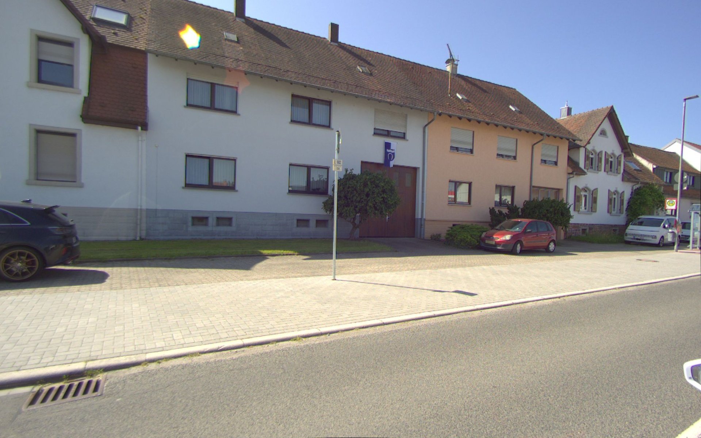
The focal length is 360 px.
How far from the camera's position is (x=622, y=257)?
48.9 feet

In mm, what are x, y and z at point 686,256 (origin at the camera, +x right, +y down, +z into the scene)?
(14908, 1493, 16094)

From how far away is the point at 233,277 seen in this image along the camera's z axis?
7.64 metres

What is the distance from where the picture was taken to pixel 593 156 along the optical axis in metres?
26.4

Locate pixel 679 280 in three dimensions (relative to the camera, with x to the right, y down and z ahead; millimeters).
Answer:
(8983, 1548, 9894)

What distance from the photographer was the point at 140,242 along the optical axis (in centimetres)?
1203

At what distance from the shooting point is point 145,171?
1351cm

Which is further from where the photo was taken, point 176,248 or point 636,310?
point 176,248

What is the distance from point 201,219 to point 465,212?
14154mm

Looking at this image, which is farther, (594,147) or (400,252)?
(594,147)

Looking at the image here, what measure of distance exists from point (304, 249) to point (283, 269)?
11.4 feet

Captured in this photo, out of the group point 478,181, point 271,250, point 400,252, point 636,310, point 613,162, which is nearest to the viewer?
point 636,310

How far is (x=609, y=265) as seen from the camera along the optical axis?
1206cm

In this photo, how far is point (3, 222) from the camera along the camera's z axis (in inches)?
256

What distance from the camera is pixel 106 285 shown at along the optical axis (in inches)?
256

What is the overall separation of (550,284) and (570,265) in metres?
4.34

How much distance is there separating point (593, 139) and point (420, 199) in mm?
16481

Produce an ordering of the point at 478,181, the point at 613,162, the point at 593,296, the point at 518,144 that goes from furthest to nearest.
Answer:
1. the point at 613,162
2. the point at 518,144
3. the point at 478,181
4. the point at 593,296

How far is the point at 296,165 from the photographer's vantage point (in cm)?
1668

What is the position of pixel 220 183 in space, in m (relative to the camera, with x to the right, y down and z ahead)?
(-5.60, -1.56, 15.15)

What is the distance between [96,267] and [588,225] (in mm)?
29472

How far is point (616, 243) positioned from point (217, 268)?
22.4 metres

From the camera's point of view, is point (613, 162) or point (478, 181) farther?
point (613, 162)
